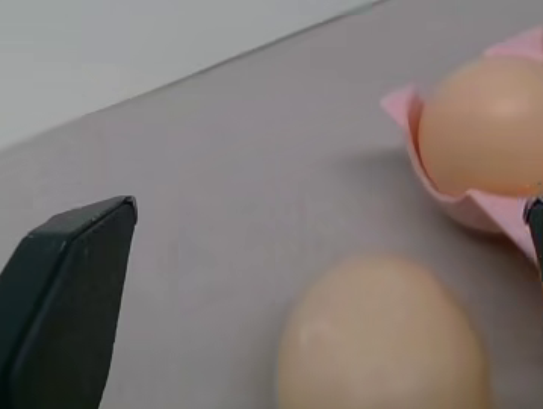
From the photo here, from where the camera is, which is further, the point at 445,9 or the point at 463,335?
the point at 445,9

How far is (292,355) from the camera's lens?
4.19 inches

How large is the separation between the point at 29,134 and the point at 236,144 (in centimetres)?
6.5

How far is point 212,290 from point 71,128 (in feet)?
0.255

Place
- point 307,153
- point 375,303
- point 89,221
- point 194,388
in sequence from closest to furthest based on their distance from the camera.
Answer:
point 89,221, point 375,303, point 194,388, point 307,153

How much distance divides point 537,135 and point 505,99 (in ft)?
0.033

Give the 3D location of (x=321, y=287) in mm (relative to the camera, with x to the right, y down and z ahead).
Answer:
(10, 16, 114)

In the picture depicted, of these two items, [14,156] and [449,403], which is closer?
[449,403]

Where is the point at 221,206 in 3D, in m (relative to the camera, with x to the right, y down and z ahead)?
(-0.014, 0.001, 0.164)

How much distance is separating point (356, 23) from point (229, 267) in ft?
0.396

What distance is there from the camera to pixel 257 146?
180 millimetres

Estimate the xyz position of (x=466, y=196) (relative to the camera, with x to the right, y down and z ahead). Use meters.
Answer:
(0.043, -0.002, 0.131)

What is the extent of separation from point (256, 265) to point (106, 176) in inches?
2.13

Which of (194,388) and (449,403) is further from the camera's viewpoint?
(194,388)

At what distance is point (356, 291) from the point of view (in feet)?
0.353

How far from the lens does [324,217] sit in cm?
16.1

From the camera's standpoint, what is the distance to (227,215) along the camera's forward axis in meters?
0.162

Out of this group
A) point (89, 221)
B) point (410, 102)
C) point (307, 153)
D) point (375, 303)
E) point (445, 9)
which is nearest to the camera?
point (89, 221)

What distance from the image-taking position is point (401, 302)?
4.14 inches

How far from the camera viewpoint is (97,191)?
0.552 ft

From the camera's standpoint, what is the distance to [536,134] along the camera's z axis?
12.4cm

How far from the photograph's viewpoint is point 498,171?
12.4cm
